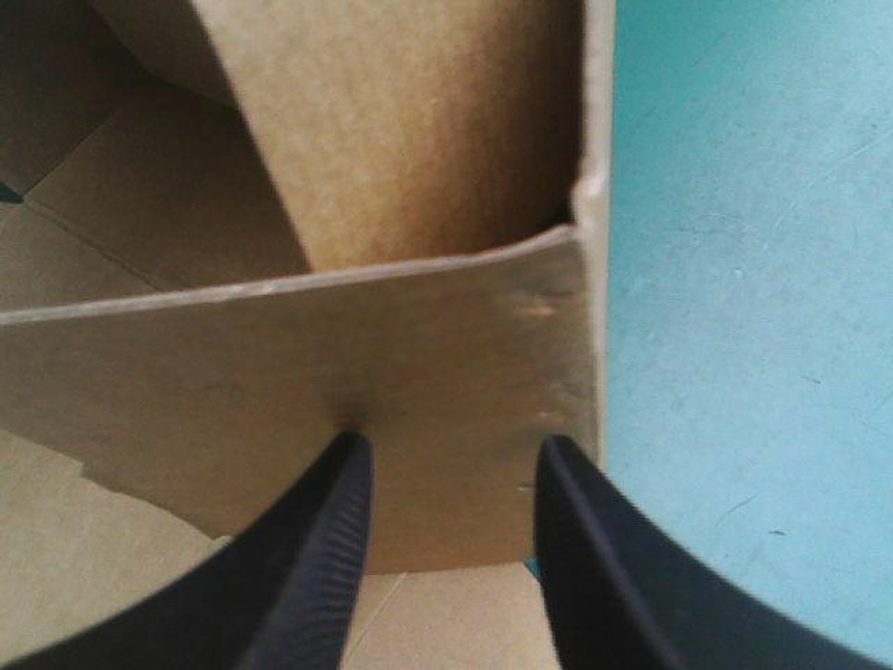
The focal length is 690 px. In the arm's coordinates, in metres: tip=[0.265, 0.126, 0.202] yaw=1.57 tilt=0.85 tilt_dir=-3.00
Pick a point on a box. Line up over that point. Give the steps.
Box: at (283, 236)
Going straight down, the gripper lands at: (493, 553)
Offset right in the image: about -0.093 m
Offset up in the image: about 0.137 m
Image right, in the arm's axes = (cos(yaw), sin(yaw)) = (cos(1.57), sin(1.57)) = (0.001, 1.000)
Image up, in the arm's axes = (-sin(yaw), cos(yaw)) = (-1.000, 0.001)
Move = offset right * image right + offset up * image up = -0.093 * (0.001, 1.000) + 0.137 * (-1.000, 0.001) = (-0.137, -0.093) m
Target = tip + move = (0.265, 0.126) + (-0.137, -0.093) = (0.128, 0.033) m
Length of the move = sqrt((-0.137)^2 + (-0.093)^2) = 0.166 m
Lined up before the move (within 0.02 m)? 0.166 >= 0.02, so no
